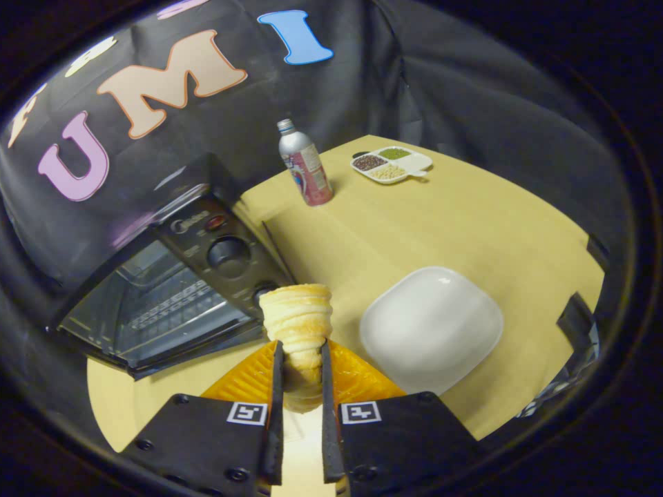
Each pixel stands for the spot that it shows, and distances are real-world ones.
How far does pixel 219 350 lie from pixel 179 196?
0.692 feet

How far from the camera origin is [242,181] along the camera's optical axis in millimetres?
625

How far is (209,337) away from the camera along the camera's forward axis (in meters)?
0.23

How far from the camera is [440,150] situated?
2.663ft

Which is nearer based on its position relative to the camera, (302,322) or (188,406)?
(188,406)

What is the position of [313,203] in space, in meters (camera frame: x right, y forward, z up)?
(-0.033, 0.431, 0.101)

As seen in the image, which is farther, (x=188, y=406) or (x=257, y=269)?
(x=257, y=269)

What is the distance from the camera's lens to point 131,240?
127 millimetres

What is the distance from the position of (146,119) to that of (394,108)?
0.82 metres

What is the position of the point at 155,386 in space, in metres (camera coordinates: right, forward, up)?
(-0.276, 0.210, -0.256)

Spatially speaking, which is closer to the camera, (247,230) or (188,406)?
(188,406)

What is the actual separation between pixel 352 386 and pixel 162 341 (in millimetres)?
326

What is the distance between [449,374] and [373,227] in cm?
26.0

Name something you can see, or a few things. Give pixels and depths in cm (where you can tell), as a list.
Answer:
- pastry horn [298, 319]: 12.6 cm
- metal bottle [304, 163]: 37.3 cm
- white plate [431, 328]: 21.3 cm
- yellow table [466, 221]: 30.9 cm
- wire rack [173, 304]

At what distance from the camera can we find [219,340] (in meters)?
0.23

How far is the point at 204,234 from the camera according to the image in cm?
15.0

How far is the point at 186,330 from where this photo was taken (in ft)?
0.83

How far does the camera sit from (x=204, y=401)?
0.177 feet
